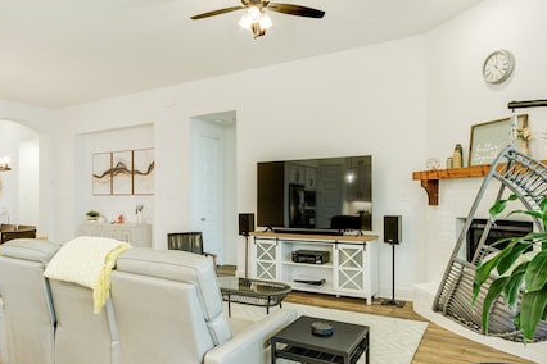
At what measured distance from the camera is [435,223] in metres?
4.15

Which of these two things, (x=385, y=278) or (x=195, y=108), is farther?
(x=195, y=108)

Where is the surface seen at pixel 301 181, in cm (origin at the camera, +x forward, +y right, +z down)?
(490, 34, 0)

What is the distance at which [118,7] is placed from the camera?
145 inches

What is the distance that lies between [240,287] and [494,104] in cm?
293

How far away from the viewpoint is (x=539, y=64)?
336 cm

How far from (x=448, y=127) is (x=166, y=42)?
3.35m

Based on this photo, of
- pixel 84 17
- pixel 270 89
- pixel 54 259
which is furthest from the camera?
pixel 270 89

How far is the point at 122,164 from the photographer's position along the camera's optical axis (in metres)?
7.14

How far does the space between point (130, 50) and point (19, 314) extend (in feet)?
11.7

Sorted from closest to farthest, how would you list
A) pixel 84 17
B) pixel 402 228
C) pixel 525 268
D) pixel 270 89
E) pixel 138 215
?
pixel 525 268 < pixel 84 17 < pixel 402 228 < pixel 270 89 < pixel 138 215

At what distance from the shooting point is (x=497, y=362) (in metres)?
2.86

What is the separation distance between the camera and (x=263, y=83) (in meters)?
5.51

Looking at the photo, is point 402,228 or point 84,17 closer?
point 84,17

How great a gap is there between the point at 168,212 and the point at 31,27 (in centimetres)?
326

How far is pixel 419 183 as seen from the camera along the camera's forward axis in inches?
177

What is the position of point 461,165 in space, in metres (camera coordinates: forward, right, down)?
(3.93, 1.87, -0.15)

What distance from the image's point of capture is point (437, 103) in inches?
171

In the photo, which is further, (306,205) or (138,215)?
(138,215)

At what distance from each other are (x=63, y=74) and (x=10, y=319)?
438 cm

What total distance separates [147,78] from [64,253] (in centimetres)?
453

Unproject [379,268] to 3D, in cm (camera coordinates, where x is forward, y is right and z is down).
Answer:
(468, 128, 106)

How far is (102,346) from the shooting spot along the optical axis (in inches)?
75.0
